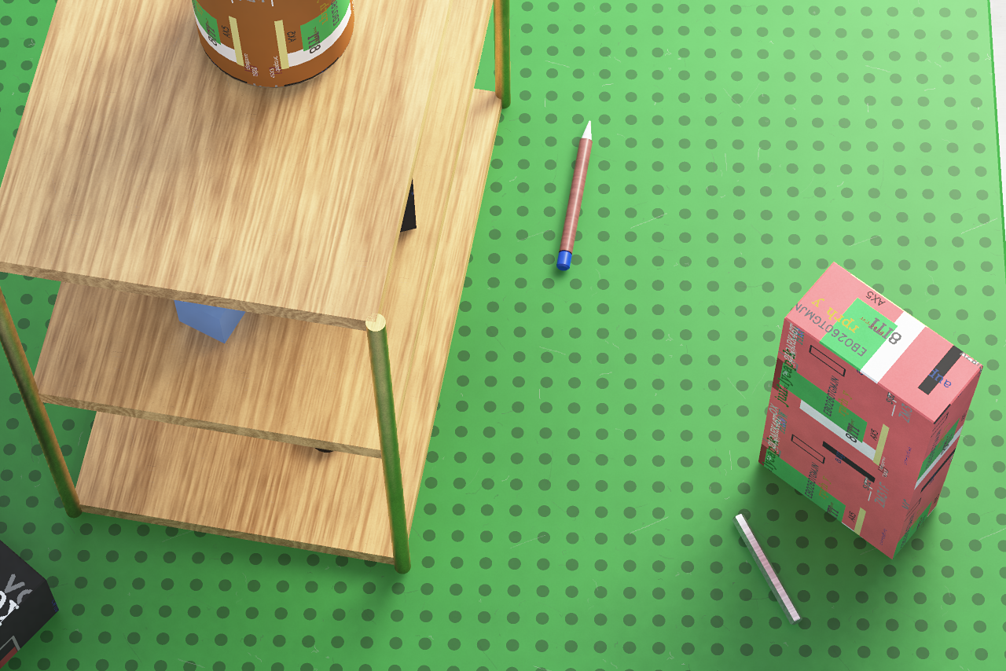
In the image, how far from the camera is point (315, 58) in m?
1.28

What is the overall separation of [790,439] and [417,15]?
0.33 metres

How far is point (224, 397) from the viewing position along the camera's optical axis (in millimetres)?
1379

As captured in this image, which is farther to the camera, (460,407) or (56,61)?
(460,407)

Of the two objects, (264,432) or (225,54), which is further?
(264,432)

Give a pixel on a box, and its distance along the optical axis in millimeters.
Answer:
[865,409], 1382 millimeters

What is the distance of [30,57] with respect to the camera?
5.406ft

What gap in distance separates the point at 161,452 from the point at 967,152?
0.50m

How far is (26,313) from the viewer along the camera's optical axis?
157.1 cm

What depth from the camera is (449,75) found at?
1462 mm

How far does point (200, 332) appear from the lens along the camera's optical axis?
1.40 meters

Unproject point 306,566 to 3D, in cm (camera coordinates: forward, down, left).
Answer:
(150.1, 12.6, 10.6)

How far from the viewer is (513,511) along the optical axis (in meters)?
1.51

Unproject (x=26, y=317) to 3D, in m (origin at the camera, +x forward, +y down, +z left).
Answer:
(1.570, -0.010, 0.270)

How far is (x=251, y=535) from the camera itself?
1.50 m

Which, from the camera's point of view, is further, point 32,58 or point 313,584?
point 32,58

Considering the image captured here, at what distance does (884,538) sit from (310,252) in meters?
0.40

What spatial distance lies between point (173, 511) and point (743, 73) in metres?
0.43
